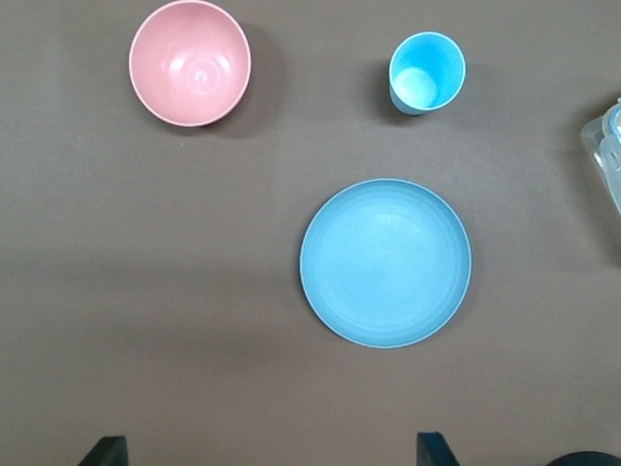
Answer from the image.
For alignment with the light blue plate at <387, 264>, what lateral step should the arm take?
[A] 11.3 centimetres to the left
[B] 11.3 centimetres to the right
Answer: [B] 11.3 centimetres to the right
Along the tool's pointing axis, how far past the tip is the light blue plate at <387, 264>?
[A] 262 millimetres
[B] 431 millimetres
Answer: [B] 431 millimetres
